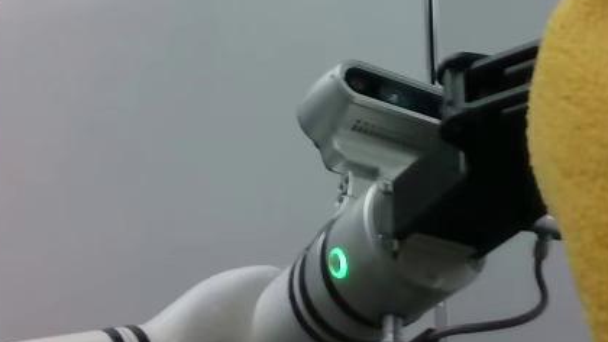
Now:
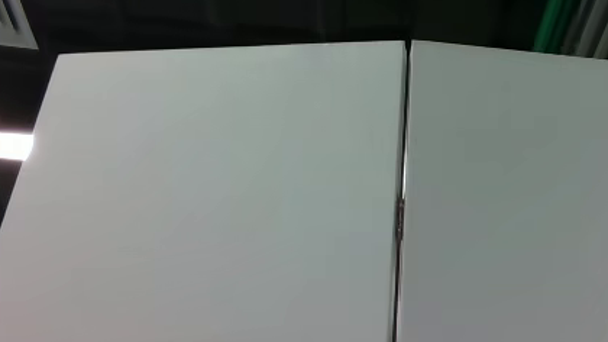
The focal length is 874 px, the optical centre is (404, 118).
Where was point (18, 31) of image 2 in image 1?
out of view
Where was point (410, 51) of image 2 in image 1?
out of view
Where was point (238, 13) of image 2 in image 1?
out of view
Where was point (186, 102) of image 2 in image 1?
out of view
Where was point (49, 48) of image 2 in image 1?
out of view
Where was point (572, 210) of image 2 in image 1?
out of view
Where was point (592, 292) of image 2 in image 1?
out of view
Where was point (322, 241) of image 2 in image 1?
out of view
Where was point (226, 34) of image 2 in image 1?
out of view
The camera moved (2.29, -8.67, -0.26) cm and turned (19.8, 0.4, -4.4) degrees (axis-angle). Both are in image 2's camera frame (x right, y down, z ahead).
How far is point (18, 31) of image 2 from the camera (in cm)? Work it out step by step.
Same point in image 1: out of view, so can't triangulate
Estimated depth ≈ 336.5 cm
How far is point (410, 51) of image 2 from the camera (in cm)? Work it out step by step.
Same point in image 1: out of view, so can't triangulate
Estimated depth ≈ 99.4 cm
